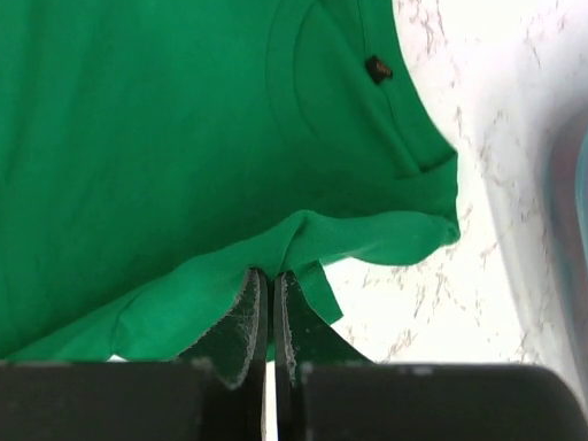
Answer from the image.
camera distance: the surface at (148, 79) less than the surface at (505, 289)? Yep.
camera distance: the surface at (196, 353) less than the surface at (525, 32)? Yep.
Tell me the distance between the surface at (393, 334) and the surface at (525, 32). 9.3 inches or so.
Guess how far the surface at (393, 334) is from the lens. Roughly 13.1 inches from the viewpoint.
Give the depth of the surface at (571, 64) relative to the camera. It's roughly 12.9 inches from the lens.
